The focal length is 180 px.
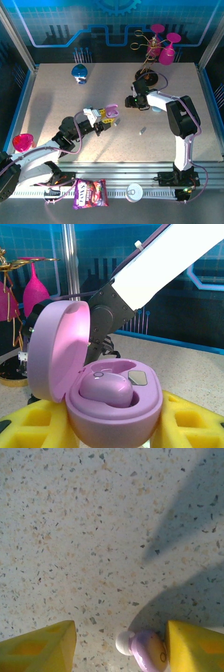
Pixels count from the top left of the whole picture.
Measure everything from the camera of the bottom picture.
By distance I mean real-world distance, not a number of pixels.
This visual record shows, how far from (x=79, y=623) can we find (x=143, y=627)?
0.04 meters

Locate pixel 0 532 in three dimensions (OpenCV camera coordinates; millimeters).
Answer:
(-79, -20, 132)

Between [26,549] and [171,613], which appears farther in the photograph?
[26,549]

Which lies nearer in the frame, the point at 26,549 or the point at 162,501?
the point at 162,501

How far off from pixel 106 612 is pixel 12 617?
0.07m

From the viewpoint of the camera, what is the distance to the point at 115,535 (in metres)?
0.10

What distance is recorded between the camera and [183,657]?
0.07m

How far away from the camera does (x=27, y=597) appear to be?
0.12 m

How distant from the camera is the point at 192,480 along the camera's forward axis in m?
0.09

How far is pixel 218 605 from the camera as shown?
0.288 ft

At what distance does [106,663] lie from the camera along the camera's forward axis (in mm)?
107

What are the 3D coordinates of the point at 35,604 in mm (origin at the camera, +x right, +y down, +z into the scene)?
(-51, 29, 123)

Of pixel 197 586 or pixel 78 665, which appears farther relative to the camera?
pixel 78 665

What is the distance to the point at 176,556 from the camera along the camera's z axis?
0.09m

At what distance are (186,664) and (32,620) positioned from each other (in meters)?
0.10

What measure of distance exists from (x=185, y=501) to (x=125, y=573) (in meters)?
0.05

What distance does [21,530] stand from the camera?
0.413 feet
